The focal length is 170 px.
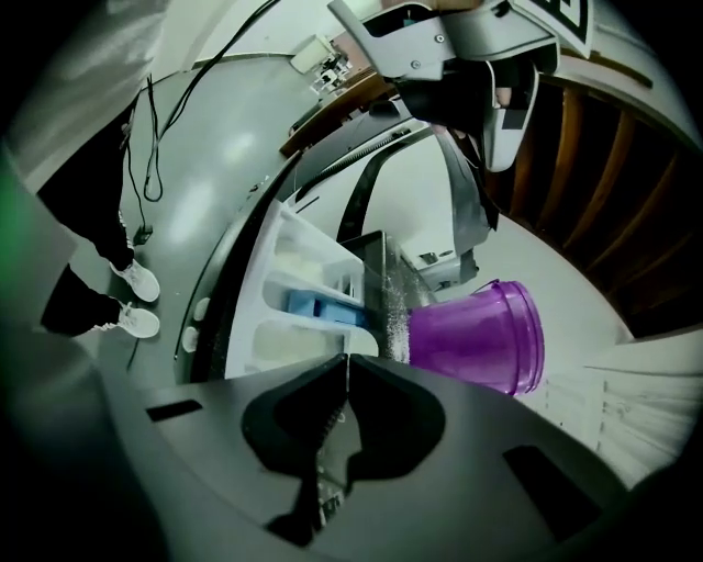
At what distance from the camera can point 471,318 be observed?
0.18m

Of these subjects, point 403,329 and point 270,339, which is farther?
point 403,329

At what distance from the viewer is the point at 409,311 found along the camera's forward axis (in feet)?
0.81

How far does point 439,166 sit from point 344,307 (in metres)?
0.43

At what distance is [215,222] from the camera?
2.592 feet

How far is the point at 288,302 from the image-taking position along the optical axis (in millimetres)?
170

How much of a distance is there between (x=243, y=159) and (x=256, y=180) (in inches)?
8.94

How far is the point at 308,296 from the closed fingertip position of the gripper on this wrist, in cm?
8.4

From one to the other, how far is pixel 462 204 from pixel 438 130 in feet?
0.81

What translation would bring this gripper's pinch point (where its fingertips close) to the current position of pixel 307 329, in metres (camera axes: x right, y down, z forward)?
(-0.041, 0.008, 0.068)

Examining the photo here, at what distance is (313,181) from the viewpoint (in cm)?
57.8

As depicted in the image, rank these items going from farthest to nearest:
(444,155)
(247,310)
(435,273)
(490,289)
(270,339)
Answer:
(435,273) > (444,155) > (490,289) > (270,339) > (247,310)

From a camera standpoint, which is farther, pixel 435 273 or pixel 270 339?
pixel 435 273

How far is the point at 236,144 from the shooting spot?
0.95 meters

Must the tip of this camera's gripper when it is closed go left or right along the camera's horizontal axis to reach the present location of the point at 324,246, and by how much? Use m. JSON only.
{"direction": "left", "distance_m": 0.026}

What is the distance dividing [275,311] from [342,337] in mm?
116

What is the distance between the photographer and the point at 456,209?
372 millimetres

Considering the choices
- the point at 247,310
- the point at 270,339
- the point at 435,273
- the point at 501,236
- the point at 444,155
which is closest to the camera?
the point at 247,310

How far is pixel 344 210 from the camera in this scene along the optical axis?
49.7cm

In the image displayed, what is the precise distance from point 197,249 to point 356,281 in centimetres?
94.8

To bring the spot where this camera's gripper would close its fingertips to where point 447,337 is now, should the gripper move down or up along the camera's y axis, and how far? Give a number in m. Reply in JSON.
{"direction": "down", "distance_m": 0.027}

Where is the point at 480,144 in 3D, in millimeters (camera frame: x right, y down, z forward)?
(979, -984, 855)

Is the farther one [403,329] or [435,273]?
[435,273]

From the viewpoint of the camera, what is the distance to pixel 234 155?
3.060 feet

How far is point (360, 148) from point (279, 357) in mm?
623

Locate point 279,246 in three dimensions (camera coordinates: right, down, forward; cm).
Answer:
(-7.7, -3.1, 17.0)

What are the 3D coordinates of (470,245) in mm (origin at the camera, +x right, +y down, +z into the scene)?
(446, -110, 532)
